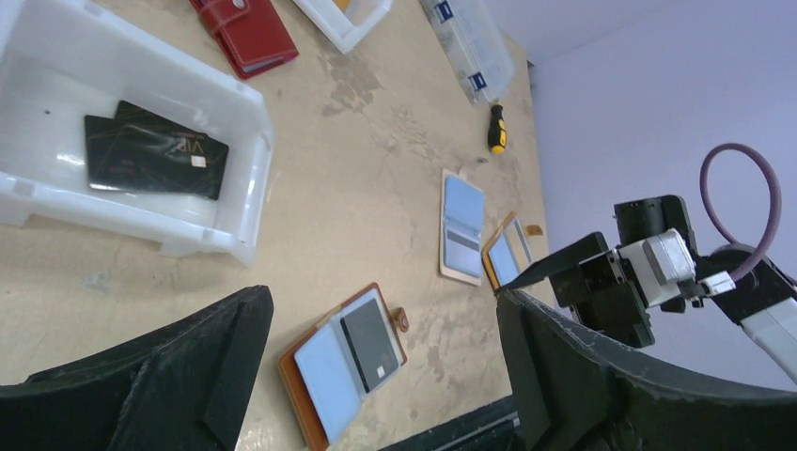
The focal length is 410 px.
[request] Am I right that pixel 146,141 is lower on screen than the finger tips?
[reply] no
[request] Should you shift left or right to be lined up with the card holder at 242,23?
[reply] left
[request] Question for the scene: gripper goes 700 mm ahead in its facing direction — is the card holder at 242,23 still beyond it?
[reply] no
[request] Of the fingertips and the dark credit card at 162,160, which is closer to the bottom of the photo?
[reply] the fingertips
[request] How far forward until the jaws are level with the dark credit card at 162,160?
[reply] 167 mm
